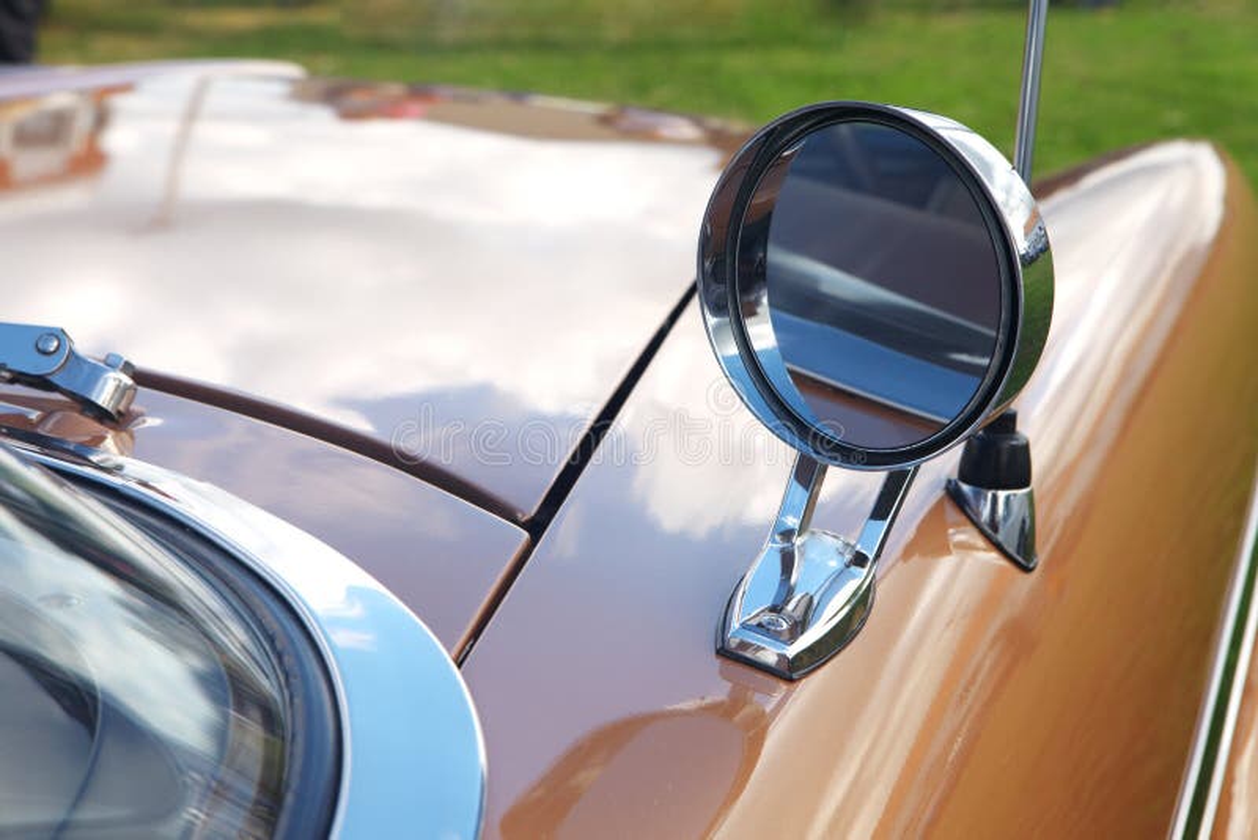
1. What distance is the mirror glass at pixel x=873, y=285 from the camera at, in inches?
29.1 in
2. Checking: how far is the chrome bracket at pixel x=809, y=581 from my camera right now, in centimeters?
64.1 cm
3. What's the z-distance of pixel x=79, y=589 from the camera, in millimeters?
576 mm
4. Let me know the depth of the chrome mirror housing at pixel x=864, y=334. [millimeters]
698 mm
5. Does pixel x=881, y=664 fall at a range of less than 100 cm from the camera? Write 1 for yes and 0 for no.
1
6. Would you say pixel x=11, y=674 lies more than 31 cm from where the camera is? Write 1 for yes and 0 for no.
1
